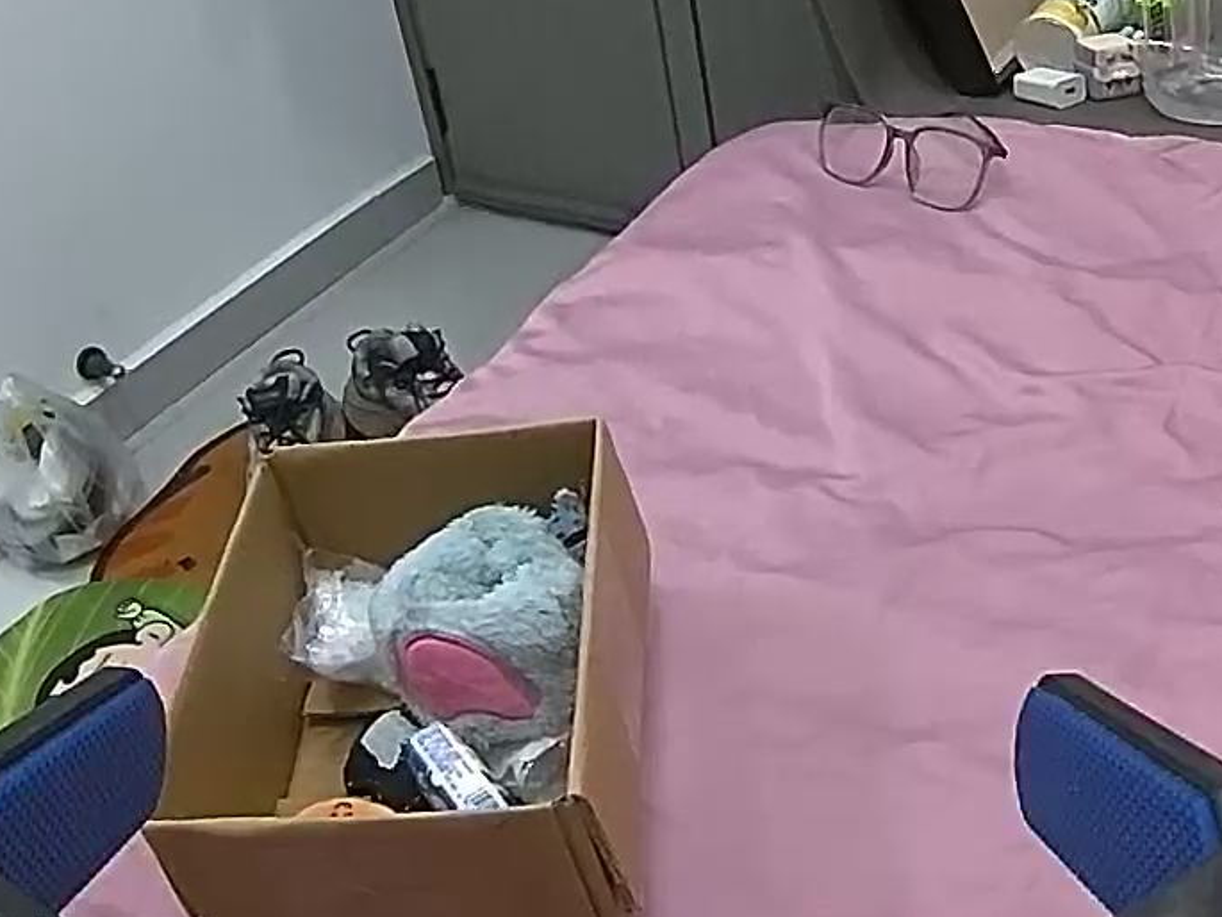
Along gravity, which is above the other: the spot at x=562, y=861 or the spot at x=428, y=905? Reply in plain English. The spot at x=562, y=861 is higher.
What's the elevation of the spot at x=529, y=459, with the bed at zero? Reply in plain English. Its height is 7.8 centimetres.
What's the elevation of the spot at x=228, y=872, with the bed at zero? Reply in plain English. Its height is 7.0 centimetres.
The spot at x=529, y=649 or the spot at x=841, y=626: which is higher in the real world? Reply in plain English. The spot at x=529, y=649 is higher.
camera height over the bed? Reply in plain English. It's 40.7 centimetres up.
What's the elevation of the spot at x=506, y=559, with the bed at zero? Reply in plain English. Its height is 8.6 centimetres.
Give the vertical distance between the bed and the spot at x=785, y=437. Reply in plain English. Its height is 0.0 centimetres.
